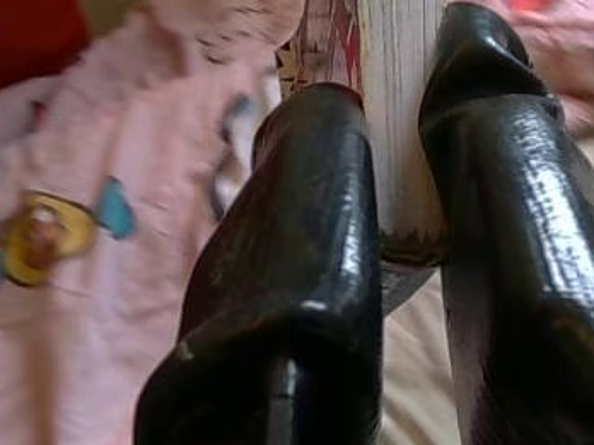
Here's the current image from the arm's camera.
Operator: Tell me how far into the scene the surface at (415, 433) sits, measured from the camera. Answer in millimetres. Roughly is fine. Number only.
Robot: 412
Operator: the surface at (72, 278) vs the surface at (552, 14), which is further away
Robot: surface at (552, 14)
Operator: Measure how far the surface at (552, 14) and the surface at (171, 217) are from each other. Answer in millimetres. Roughly is fine. Number only.
Robot: 405
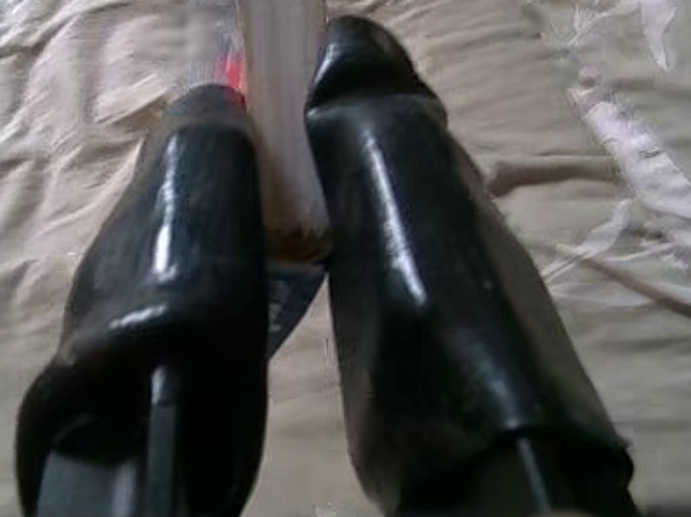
Operator: Tell me how far into the scene the surface at (667, 99) sits, measured from the camera. Answer in millimetres. Roughly is fine. Number only.
Robot: 395
Operator: the surface at (313, 228) vs the surface at (23, 344), which is further away
Robot: surface at (23, 344)
Operator: Measure how far the surface at (313, 228) and the surface at (471, 111) are from each other. Answer in millimetres. Roughly is fine. Number only.
Robot: 434
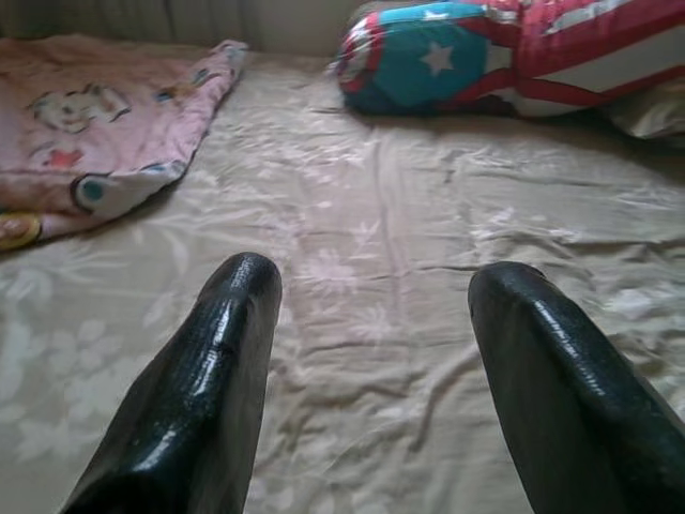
Operator: Tell me how far into the scene the surface at (37, 214) sits, measured from the camera. Answer in millimetres. Roughly is fine. Number only.
Robot: 582
Operator: the surface at (377, 211) vs the surface at (12, 226), which is further away
Robot: surface at (377, 211)
Operator: Measure how far the surface at (377, 211) and the surface at (642, 236) are from each other. Answer in millimetres. Roughly is fine. Number only.
Robot: 448
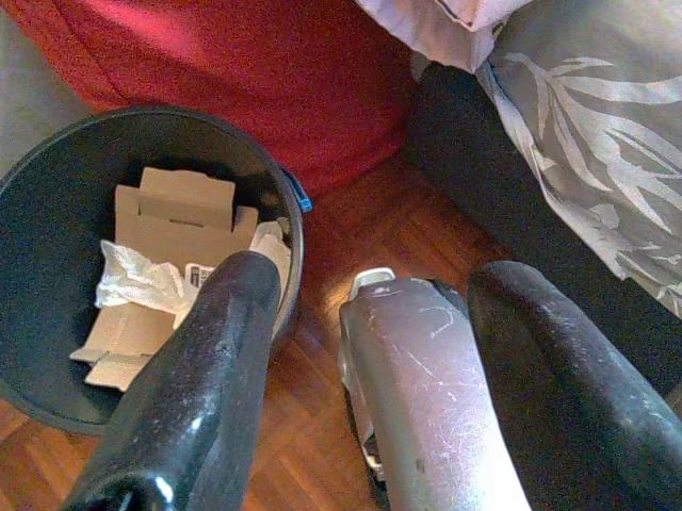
Operator: Tell me how far into the scene the surface at (461, 491) sits, measured from the camera. Answer in millimetres. Roughly is fine. Number only.
Robot: 123
Operator: the surface at (142, 219) vs the surface at (623, 238), which is further away
Robot: surface at (142, 219)
Operator: Measure how far the surface at (452, 257) and the surface at (142, 219) are from each other. Answer in millimetres. Roughly is fine. Number only.
Robot: 435
